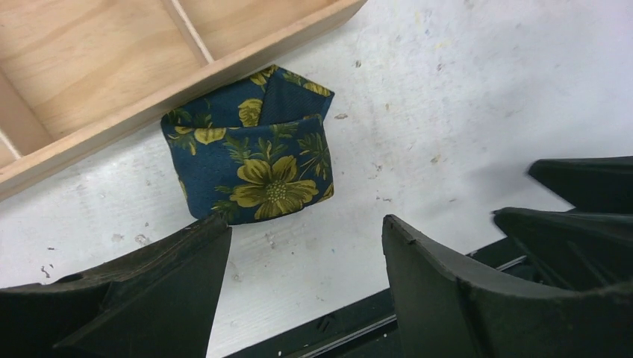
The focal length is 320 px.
- how far do the fingers have to go forward to get to the wooden tray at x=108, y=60
- about 112 mm
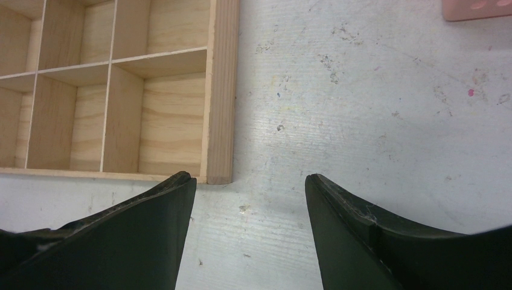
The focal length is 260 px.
- how far do the fingers have to go forward to get to the wooden tray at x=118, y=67
- about 144 mm
